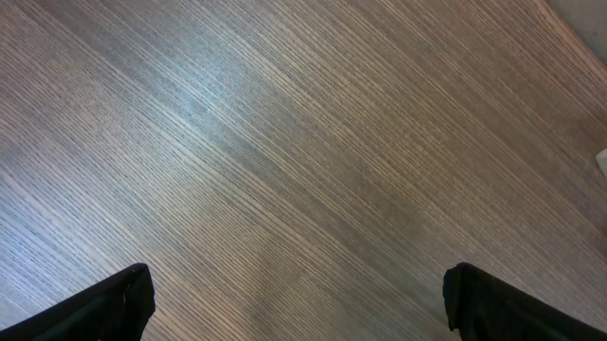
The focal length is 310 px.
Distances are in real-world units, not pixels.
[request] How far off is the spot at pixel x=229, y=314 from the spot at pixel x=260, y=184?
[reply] 10 centimetres
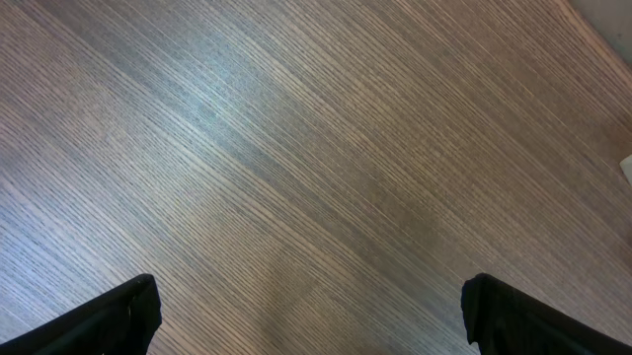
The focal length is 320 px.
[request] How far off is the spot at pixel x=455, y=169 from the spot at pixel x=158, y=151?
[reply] 21 centimetres
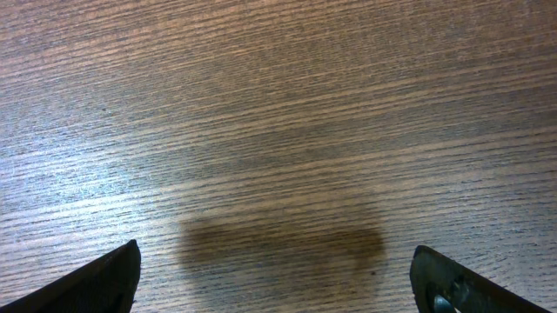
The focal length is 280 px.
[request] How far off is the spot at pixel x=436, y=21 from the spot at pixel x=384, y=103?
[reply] 4 centimetres
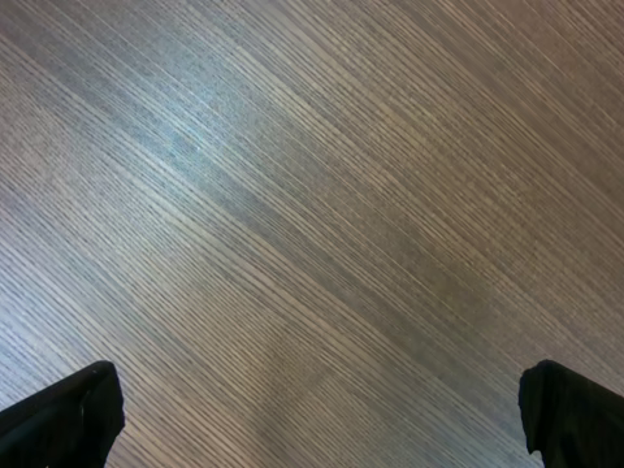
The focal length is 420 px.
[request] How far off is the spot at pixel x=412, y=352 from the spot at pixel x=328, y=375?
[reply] 5 centimetres
